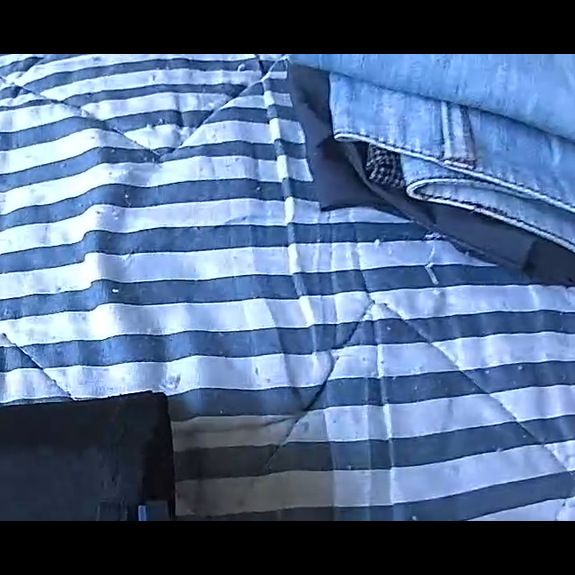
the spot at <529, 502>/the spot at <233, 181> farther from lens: The spot at <233, 181>.
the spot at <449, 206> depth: 203 millimeters.
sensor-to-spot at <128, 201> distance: 211 millimeters.
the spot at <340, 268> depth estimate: 208 millimeters.
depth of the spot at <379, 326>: 199 millimeters.
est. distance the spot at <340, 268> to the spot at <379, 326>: 27 millimeters.
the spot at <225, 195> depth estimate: 217 millimeters.
